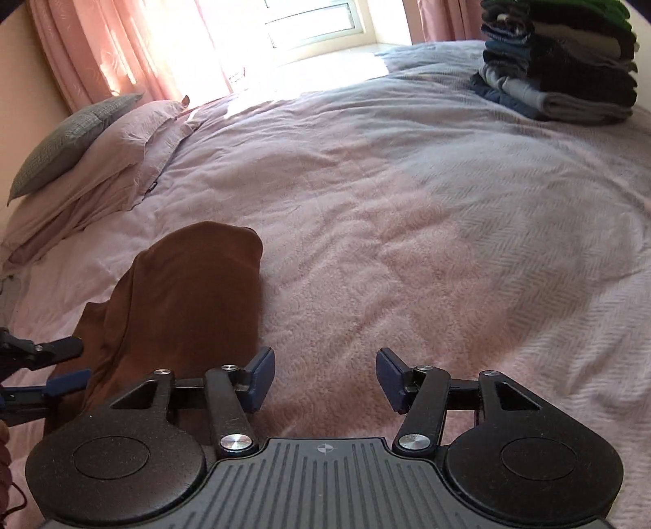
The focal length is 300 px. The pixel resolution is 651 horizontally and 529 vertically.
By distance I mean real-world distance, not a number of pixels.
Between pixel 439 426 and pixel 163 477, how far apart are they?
0.061m

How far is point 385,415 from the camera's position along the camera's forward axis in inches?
7.08

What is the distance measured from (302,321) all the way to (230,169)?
396 mm

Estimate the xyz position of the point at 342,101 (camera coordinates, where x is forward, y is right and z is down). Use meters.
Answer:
(0.621, 0.061, -0.410)

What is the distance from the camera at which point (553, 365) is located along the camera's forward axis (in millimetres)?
159

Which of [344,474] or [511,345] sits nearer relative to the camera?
[344,474]

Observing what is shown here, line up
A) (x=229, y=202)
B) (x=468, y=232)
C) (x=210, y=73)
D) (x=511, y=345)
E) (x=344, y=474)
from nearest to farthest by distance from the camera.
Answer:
1. (x=344, y=474)
2. (x=511, y=345)
3. (x=468, y=232)
4. (x=229, y=202)
5. (x=210, y=73)

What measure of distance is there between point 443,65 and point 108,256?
0.975 metres

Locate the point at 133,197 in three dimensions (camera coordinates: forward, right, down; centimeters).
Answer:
(58.7, -42.2, -18.3)

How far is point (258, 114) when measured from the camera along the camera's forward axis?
765 mm

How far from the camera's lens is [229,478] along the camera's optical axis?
0.148ft

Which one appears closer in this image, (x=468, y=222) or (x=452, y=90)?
(x=468, y=222)

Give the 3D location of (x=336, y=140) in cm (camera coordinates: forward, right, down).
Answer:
(49.3, 3.4, -23.9)

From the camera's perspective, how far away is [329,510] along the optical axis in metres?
0.039

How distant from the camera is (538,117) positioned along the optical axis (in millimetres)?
357

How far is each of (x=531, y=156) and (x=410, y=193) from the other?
19.7 centimetres

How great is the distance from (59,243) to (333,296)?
0.830 m

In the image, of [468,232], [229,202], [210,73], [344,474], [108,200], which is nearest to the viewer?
[344,474]

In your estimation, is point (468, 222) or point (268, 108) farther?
point (268, 108)

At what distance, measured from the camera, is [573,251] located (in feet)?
0.665

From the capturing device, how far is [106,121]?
0.589 m

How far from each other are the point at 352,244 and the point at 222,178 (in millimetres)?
335

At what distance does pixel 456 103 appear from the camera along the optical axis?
0.483m
